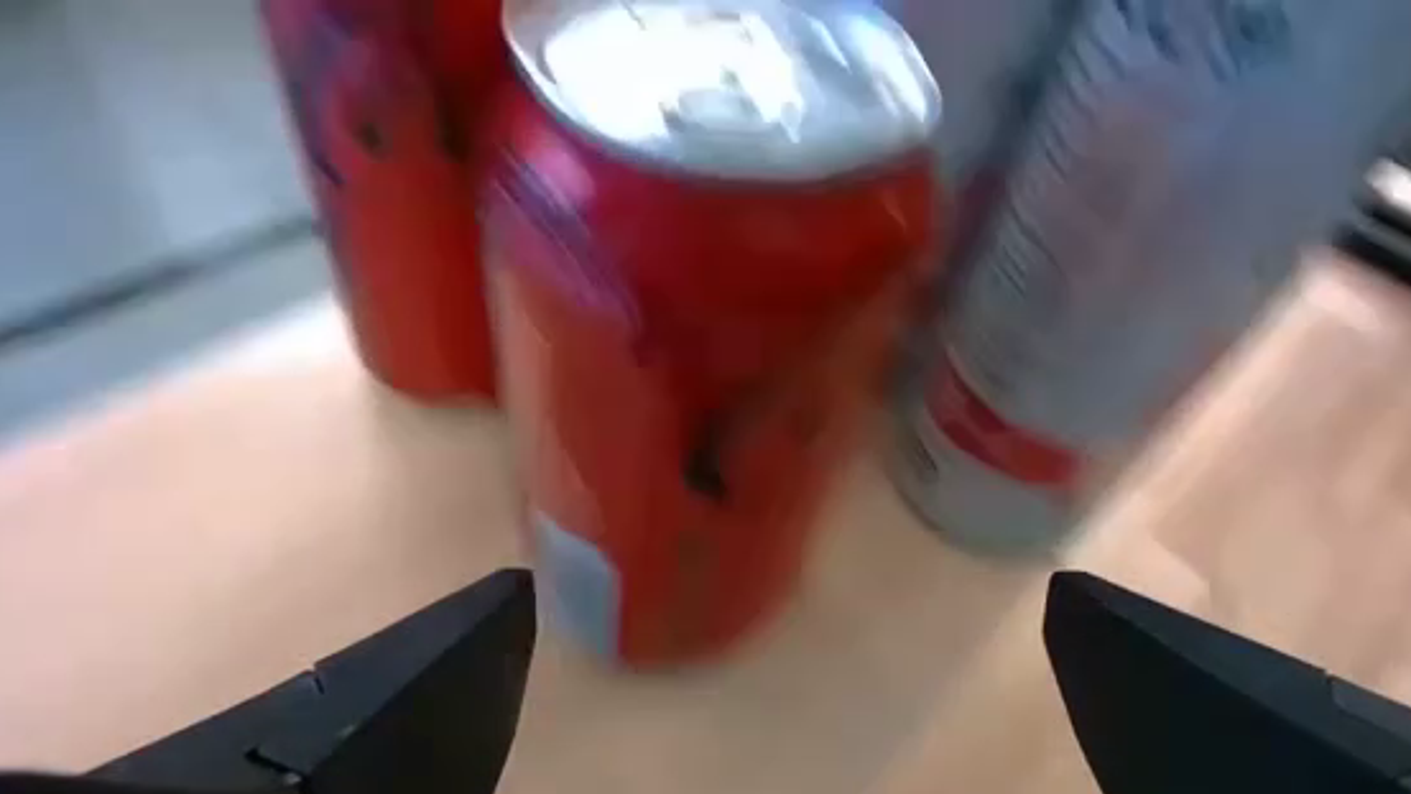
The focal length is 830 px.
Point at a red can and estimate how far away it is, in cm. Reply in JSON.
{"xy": [710, 208], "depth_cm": 9.4}
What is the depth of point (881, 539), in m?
0.215
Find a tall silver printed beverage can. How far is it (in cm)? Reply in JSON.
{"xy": [1226, 103], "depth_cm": 12.3}
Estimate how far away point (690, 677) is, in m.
0.185
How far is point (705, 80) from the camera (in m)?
0.101
